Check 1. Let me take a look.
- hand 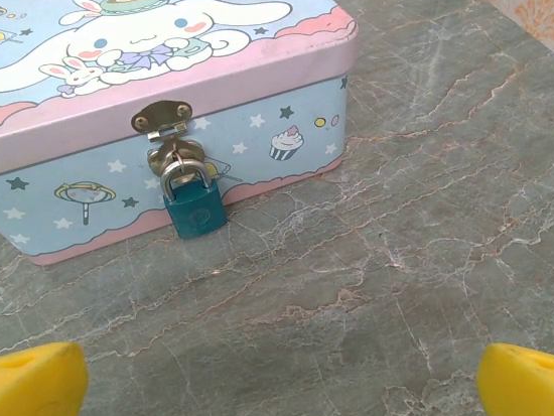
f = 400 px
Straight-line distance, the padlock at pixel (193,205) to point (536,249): 0.154 metres.
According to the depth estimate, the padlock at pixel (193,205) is 0.176 metres from the camera.
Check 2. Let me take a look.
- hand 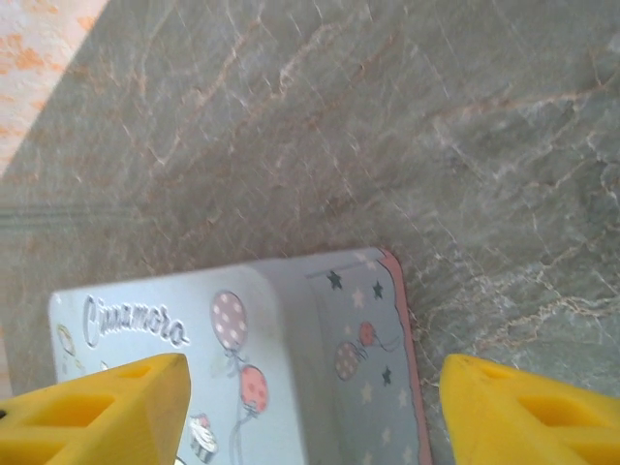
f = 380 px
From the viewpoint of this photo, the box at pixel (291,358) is 0.097 metres away.
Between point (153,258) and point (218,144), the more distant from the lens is point (153,258).
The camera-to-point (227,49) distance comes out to 0.212 metres.
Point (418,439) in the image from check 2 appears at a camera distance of 0.145 metres.
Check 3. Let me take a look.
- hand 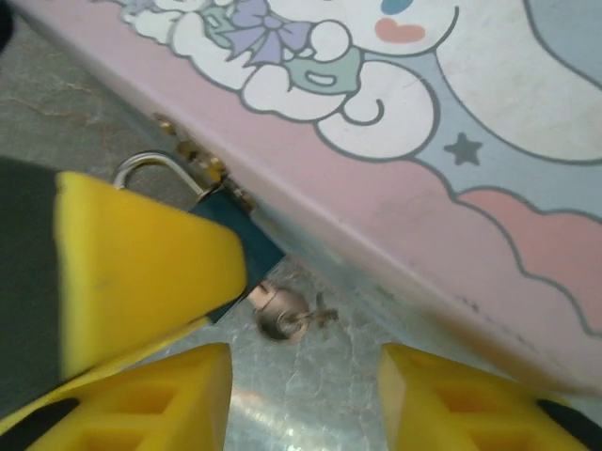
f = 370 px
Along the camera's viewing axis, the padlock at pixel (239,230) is 0.091 metres out.
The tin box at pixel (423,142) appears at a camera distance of 0.063 metres.
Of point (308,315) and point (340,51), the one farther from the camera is point (308,315).
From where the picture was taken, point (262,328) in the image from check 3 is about 0.176 metres away.
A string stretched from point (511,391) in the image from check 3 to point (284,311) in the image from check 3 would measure 0.117 metres.
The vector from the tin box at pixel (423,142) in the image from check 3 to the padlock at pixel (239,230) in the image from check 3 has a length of 0.049 metres.
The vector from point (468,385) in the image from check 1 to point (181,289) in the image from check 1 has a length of 0.120 metres.
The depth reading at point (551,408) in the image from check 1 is 0.069 metres.
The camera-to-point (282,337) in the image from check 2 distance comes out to 0.097 metres.
